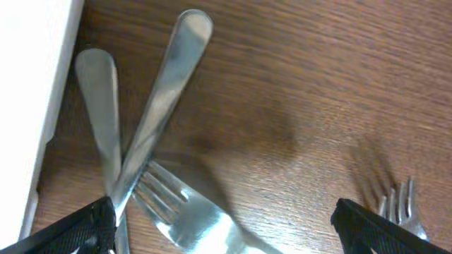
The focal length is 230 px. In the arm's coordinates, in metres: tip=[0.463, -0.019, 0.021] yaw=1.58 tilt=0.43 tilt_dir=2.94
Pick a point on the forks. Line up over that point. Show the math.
Forks: pixel (188, 219)
Where the gripper would land: (219, 191)
Gap right in the image ~ -0.016 m
Gap up in the image ~ -0.014 m
Image right, in the arm's axes = (cos(yaw), sin(yaw)) = (cos(1.58), sin(1.58)) = (-0.009, 1.000)
Image up, in the arm's axes = (-sin(yaw), cos(yaw)) = (-1.000, -0.009)
Move = gap right * image right + gap up * image up = -0.016 * (-0.009, 1.000) + (-0.014) * (-1.000, -0.009) = (0.014, -0.016) m
New position = tip + move = (0.463, -0.019) + (0.014, -0.016) = (0.477, -0.035) m
Distance to move = sqrt(0.014**2 + (-0.016)**2) = 0.021 m
Lined up to begin with (within 0.02 m)? 0.021 >= 0.02, so no
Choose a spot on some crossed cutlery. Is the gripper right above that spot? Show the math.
Crossed cutlery: pixel (119, 173)
Where the gripper would land: (219, 191)
Gap right in the image ~ -0.051 m
Gap up in the image ~ 0.010 m
Image right, in the arm's axes = (cos(yaw), sin(yaw)) = (cos(1.58), sin(1.58)) = (-0.009, 1.000)
Image up, in the arm's axes = (-sin(yaw), cos(yaw)) = (-1.000, -0.009)
Move = gap right * image right + gap up * image up = -0.051 * (-0.009, 1.000) + 0.010 * (-1.000, -0.009) = (-0.010, -0.051) m
New position = tip + move = (0.463, -0.019) + (-0.010, -0.051) = (0.453, -0.070) m
Distance to move = sqrt((-0.010)**2 + (-0.051)**2) = 0.052 m
Lined up (within 0.02 m)? 0.052 >= 0.02, so no
